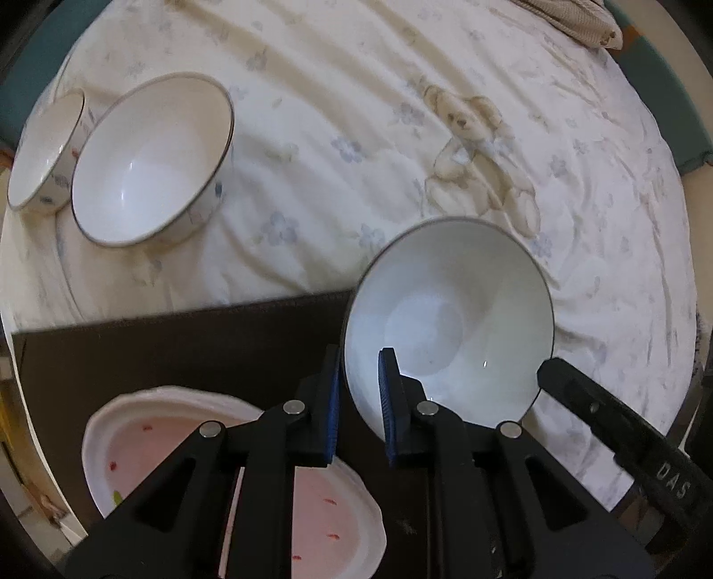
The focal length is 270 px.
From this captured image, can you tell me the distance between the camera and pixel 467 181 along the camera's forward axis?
184 mm

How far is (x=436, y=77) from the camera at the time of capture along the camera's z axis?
0.597ft

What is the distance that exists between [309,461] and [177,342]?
12.7cm

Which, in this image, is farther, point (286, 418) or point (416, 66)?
point (416, 66)

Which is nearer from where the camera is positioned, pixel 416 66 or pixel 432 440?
pixel 432 440

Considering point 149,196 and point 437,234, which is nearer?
point 437,234

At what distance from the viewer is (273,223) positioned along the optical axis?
15.9 cm

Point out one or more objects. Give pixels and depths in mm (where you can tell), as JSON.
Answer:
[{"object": "bedsheet", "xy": [401, 111], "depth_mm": 179}, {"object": "brown mat", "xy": [178, 348], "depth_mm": 142}, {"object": "white bowl", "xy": [450, 321], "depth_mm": 150}, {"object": "beige cloth", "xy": [575, 22]}]

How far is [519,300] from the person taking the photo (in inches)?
5.29

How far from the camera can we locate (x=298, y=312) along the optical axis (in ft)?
0.520

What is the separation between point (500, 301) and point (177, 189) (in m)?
0.217

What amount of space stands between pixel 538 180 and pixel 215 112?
0.806ft

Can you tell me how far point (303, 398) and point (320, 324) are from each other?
7.6cm

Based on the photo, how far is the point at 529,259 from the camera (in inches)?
4.96

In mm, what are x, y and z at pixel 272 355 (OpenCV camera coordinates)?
(-51, 41, 153)

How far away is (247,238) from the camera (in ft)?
0.513

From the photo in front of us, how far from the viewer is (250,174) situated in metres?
0.159

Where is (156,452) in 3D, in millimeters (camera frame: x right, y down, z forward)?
(-123, 102, 109)
